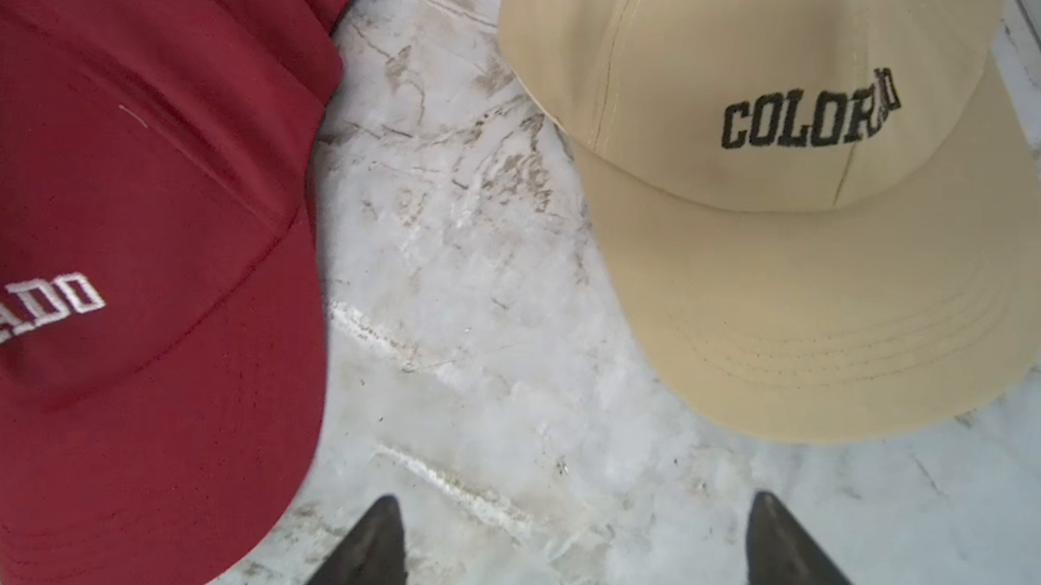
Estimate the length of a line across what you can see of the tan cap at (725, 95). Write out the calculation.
Physical size: about 18.1 cm
Endpoints: (551, 117), (991, 62)
Size in pixels = sqrt((991 - 551)^2 + (117 - 62)^2) = 443 px
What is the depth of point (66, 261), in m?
0.181
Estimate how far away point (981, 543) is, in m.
0.185
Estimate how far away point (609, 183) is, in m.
0.223
